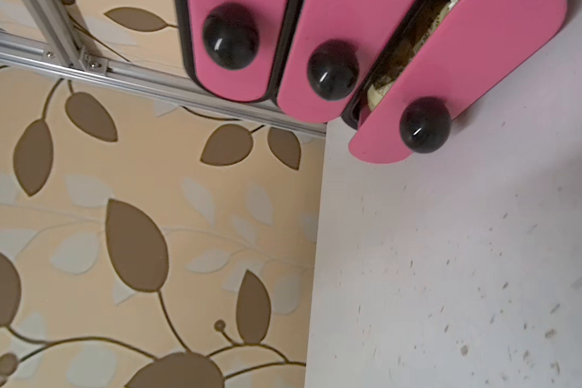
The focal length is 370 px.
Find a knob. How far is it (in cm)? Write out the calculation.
Location: (229, 36)
Endpoints: (204, 45), (256, 29)
Span in the image = √((256 - 204)² + (45 - 29)²) = 54 px
Real span ≈ 2.6 cm
Distance = focal length × real span / span in the image = 370 × 2.6 / 54 = 17.8 cm
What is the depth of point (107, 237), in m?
0.56
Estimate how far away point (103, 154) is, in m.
0.59
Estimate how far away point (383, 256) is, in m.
0.33
